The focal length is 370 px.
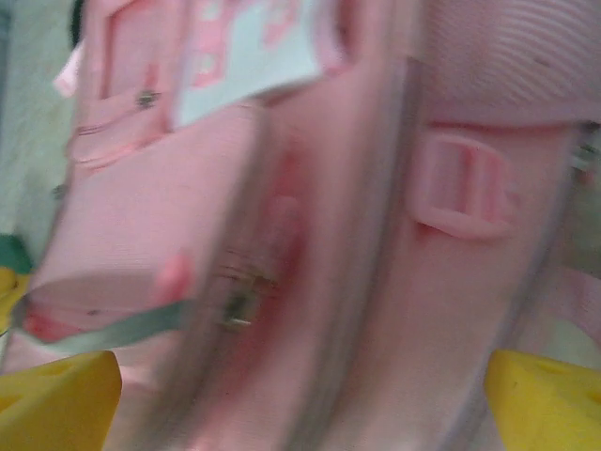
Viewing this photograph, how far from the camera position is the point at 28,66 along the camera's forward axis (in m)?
0.594

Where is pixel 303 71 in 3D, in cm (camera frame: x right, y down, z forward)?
(0.1, -6.6, 15.5)

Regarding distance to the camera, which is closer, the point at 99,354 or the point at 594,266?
the point at 99,354

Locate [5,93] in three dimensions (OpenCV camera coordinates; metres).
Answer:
(-0.527, -0.243, 0.652)

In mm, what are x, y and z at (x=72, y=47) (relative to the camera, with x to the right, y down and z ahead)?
(-291, -233, 467)

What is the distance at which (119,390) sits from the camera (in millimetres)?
93

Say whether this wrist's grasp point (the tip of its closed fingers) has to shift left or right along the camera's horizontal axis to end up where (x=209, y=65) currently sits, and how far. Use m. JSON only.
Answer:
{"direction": "left", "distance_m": 0.050}

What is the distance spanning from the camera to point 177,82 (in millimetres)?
219

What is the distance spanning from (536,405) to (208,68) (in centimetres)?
20.3

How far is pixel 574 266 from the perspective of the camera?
15.5 centimetres

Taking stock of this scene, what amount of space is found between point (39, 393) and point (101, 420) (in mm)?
23

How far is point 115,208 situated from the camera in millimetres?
195

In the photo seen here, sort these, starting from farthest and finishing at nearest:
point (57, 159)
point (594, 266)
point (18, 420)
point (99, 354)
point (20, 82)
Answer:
point (20, 82) → point (57, 159) → point (594, 266) → point (99, 354) → point (18, 420)

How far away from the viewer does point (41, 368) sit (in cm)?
8.0

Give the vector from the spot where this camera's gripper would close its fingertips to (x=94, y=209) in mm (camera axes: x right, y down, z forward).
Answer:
(-119, -47, 118)

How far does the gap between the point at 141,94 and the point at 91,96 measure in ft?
0.272

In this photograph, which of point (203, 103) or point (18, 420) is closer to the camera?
point (18, 420)

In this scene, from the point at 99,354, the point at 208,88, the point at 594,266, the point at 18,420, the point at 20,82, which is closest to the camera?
the point at 18,420

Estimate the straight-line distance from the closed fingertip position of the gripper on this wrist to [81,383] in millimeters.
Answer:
50

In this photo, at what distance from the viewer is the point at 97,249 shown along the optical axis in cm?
19.6

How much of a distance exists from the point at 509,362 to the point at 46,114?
2.108 ft

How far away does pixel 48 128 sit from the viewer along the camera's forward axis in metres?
0.521

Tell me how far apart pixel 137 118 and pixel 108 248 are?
102 mm

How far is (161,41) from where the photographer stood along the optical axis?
0.796 feet

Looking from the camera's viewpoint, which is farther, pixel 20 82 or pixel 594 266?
pixel 20 82

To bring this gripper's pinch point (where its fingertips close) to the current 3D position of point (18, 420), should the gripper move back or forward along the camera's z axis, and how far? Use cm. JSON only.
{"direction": "back", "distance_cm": 3.2}

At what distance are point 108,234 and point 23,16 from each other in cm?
68.9
